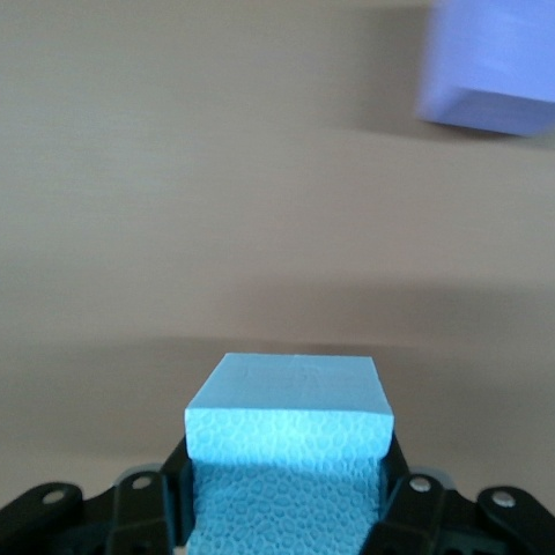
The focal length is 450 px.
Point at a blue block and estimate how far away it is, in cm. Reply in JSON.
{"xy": [290, 430], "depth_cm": 13.5}
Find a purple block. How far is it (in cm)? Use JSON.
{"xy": [513, 66], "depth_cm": 17.9}
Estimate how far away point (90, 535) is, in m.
0.102
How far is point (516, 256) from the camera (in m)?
0.249
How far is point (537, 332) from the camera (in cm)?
25.6
